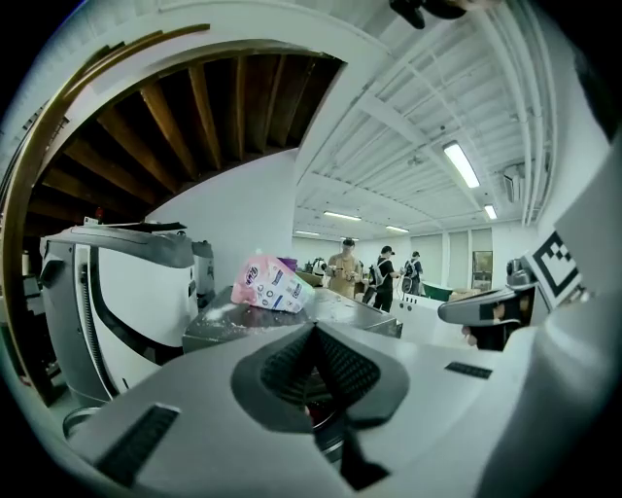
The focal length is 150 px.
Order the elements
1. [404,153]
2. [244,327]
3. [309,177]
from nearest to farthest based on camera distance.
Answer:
1. [244,327]
2. [404,153]
3. [309,177]

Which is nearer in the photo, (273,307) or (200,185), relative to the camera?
(273,307)

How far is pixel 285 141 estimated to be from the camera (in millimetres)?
1484

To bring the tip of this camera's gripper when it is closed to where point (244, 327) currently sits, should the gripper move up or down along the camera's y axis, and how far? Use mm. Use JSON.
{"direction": "down", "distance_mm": 127}

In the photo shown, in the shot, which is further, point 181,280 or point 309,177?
point 309,177

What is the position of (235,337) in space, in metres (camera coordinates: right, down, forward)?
(-0.156, 0.178, 0.258)

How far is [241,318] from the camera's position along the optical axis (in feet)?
1.159

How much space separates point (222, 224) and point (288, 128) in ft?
4.078

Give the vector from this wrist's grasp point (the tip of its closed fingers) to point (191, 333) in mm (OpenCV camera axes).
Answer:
(-259, 118, 124)

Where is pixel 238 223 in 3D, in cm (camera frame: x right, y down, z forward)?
(-79.0, -31.2, 148.1)

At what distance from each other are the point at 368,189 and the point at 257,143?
2.377m

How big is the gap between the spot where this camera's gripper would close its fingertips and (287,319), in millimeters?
317

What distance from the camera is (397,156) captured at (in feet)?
5.733

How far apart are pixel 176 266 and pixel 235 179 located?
4.628 feet

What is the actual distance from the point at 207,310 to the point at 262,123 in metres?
1.544

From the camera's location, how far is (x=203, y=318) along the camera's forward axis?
307mm

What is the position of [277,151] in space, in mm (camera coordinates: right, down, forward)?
(-416, -1244, 1575)

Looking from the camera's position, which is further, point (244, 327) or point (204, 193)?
point (204, 193)

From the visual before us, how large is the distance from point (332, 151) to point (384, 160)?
2.643 feet

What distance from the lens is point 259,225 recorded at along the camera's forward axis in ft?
5.213

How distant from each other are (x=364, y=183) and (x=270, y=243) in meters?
2.225

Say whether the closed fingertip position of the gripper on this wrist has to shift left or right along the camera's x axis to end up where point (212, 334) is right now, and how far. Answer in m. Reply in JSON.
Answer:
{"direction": "left", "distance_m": 0.218}

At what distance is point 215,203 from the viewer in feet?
4.484

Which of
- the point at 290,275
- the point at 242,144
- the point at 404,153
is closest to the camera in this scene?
the point at 290,275

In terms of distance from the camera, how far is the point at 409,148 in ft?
5.025

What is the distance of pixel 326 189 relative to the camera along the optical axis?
2.971m

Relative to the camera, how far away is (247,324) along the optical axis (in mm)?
325
